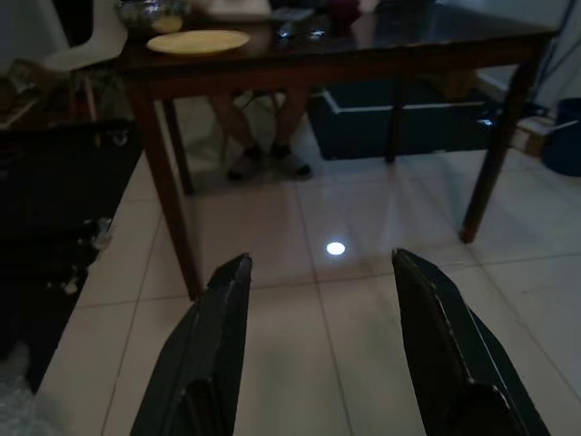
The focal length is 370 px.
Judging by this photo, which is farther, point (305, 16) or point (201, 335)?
point (305, 16)

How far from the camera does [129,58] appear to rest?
75.1 cm

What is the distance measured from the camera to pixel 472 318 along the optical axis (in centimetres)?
7.5

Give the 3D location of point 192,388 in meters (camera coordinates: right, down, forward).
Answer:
(-0.018, 0.031, 0.066)

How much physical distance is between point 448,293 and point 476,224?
1.296m

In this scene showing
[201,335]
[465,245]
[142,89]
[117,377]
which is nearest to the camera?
[201,335]

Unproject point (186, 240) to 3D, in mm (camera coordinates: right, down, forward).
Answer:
(-279, 64, 972)

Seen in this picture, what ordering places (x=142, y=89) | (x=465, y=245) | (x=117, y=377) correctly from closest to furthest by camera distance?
(x=142, y=89) → (x=117, y=377) → (x=465, y=245)

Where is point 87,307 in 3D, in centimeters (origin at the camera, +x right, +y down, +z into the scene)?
(-60.6, 27.0, 109.1)

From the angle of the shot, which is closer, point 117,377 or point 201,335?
point 201,335

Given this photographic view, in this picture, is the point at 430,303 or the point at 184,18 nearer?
the point at 430,303

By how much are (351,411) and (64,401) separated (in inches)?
26.76

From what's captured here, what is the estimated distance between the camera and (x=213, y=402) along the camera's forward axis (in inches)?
2.67

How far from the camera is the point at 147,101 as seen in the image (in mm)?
748

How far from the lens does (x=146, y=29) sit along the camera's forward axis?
2.766 ft

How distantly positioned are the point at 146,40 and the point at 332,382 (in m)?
0.918

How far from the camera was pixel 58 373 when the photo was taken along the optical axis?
0.931m

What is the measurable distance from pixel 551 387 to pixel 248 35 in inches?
43.48

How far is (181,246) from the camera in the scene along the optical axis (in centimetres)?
96.4

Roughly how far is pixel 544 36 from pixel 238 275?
103.5 cm

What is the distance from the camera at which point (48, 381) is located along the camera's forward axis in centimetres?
91.6

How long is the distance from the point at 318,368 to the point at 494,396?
3.087 feet

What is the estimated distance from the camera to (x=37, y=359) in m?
0.943
